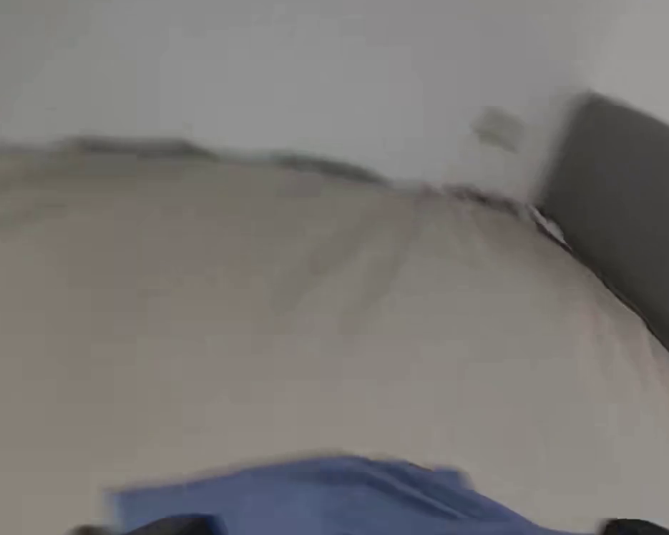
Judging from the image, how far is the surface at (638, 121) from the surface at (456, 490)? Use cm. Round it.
around 118 cm
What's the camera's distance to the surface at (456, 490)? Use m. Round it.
around 0.38 m
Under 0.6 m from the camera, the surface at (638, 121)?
no
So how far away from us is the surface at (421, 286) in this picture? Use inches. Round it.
around 30 in
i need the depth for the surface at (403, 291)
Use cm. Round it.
around 72 cm
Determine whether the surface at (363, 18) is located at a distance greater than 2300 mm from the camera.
no
